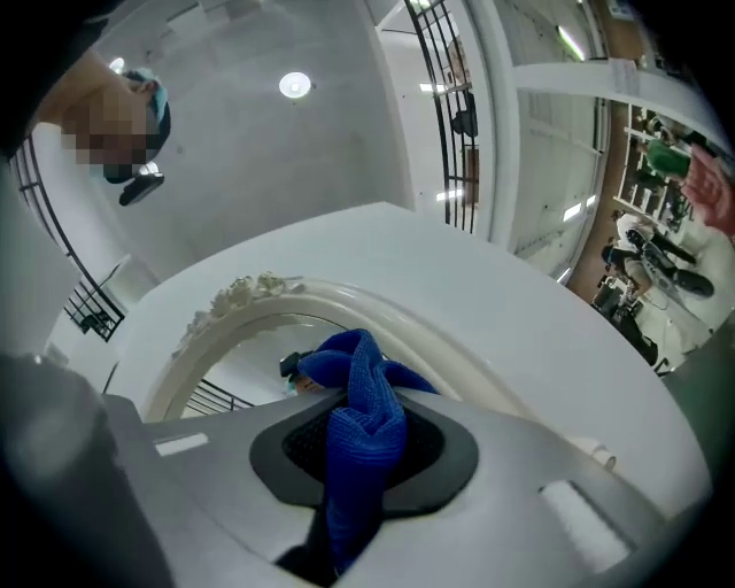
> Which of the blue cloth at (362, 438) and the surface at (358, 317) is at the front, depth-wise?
The closer one is the blue cloth at (362, 438).
